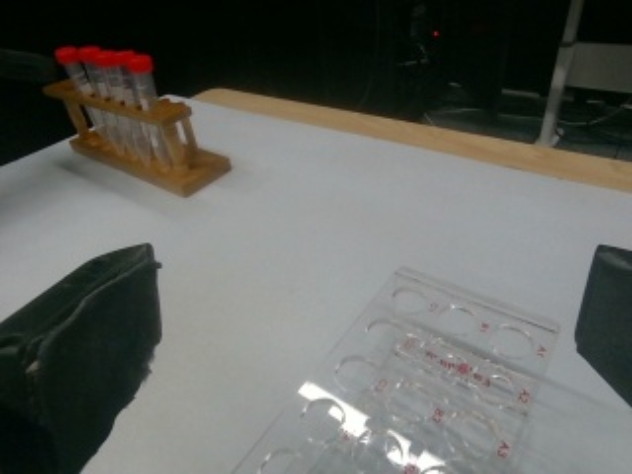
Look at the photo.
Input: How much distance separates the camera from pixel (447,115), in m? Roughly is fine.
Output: 1.99 meters.
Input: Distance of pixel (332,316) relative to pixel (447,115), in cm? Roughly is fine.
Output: 191 centimeters.
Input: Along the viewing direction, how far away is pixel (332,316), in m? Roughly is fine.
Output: 0.29 meters.
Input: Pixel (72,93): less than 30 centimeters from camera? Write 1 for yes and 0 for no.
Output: 0
